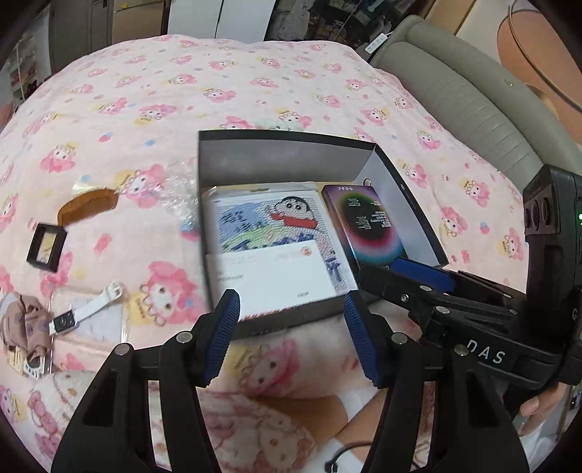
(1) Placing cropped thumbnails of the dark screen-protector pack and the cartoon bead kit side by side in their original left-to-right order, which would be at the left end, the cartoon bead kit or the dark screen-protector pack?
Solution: the cartoon bead kit
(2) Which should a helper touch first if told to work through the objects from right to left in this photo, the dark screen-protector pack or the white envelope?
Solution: the dark screen-protector pack
